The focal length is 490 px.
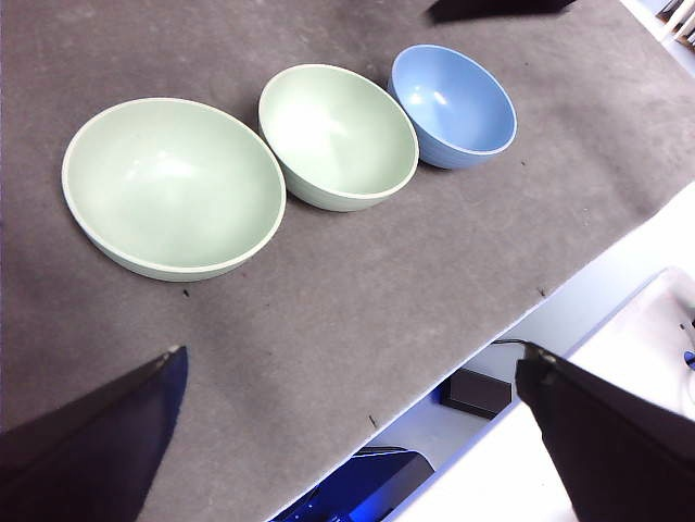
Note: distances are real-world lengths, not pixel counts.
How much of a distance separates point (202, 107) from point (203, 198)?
6.7 cm

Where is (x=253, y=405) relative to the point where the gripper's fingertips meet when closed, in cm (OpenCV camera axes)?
(-6.7, 6.8, 19.3)

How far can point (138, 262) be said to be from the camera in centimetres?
30.4

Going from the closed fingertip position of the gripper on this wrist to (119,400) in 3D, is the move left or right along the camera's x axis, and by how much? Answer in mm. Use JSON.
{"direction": "left", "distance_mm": 40}

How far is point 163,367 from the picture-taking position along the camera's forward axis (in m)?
0.10

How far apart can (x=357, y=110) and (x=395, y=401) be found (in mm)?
264

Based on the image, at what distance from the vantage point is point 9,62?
1.234ft

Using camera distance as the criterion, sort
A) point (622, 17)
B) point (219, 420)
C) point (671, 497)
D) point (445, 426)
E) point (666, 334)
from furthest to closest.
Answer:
point (445, 426)
point (622, 17)
point (666, 334)
point (219, 420)
point (671, 497)

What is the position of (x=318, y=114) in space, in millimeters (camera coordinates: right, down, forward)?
(-34, -137, 461)

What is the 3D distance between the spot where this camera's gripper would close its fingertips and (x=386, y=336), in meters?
0.26

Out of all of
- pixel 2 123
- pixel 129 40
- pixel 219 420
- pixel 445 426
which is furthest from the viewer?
pixel 445 426

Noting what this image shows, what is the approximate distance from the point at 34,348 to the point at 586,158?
0.60 m

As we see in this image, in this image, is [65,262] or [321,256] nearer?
[65,262]

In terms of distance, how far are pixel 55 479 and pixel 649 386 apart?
507mm

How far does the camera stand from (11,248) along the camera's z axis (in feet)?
1.03

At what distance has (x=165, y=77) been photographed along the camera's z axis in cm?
42.6

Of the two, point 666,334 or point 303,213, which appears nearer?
point 303,213

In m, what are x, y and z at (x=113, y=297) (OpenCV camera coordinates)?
(-0.159, 0.023, 0.325)

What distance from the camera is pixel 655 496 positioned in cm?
6.9

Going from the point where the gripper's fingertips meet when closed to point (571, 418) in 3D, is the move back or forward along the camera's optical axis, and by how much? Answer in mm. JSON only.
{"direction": "back", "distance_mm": 40}

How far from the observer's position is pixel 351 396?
1.158 feet

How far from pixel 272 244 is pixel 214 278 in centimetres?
5.5

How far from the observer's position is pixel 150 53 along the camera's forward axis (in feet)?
1.42

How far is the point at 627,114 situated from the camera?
70.2 centimetres

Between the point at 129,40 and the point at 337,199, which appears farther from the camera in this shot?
the point at 129,40

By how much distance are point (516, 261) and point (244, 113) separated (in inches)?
11.44

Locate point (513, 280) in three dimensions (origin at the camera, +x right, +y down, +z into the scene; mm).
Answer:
(149, 17, 467)
